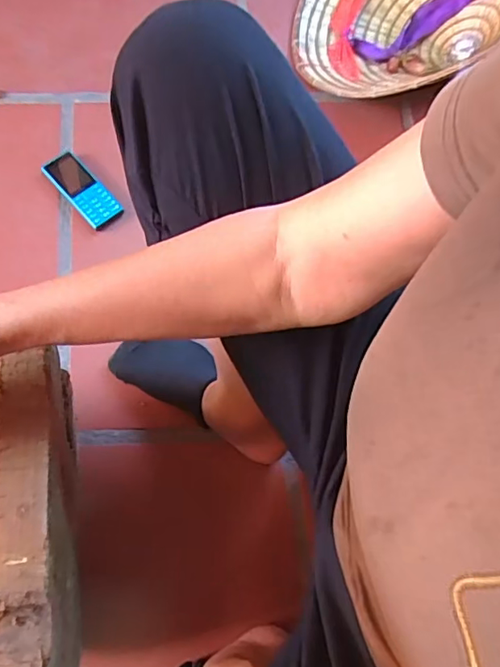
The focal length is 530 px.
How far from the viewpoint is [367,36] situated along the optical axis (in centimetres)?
93.8

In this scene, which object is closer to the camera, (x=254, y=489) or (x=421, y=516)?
(x=421, y=516)

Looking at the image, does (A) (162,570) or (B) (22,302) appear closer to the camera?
(B) (22,302)

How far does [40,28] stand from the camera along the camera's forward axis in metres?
0.854

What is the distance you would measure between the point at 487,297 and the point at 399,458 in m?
0.097

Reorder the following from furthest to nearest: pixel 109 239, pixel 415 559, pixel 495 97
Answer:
pixel 109 239 → pixel 415 559 → pixel 495 97

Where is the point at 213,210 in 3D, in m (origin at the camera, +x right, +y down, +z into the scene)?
(-0.031, -0.080, 0.364)

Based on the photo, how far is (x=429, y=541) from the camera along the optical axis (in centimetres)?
27.1

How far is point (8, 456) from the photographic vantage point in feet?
1.223

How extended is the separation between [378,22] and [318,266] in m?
0.789

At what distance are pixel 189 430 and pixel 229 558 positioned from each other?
153 millimetres

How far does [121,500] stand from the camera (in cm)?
59.2

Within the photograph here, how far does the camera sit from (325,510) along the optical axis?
1.393 feet

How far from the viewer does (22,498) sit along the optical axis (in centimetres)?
36.2

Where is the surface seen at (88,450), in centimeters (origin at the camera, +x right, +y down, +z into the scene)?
(-19.7, 14.1, 59.3)

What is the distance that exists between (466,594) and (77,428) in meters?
0.478

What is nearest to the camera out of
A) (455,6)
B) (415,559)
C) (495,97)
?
(495,97)

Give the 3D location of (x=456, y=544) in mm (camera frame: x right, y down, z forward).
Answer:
(87, 97, 259)

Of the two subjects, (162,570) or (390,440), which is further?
(162,570)

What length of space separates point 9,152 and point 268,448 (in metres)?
0.557

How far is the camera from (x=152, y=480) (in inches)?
23.93

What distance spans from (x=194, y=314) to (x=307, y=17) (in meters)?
0.770

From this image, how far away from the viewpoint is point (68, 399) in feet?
1.700
